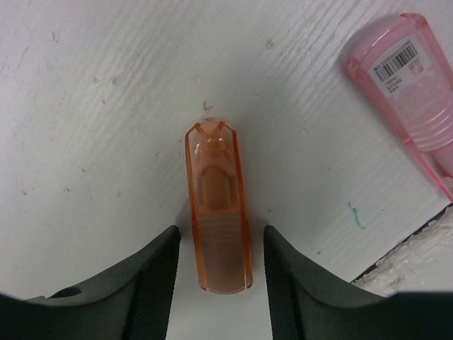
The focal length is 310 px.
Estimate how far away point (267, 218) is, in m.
0.145
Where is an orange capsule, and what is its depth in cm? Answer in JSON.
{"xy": [212, 162], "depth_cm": 12.2}
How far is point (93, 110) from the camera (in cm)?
12.2
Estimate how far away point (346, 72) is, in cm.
11.4
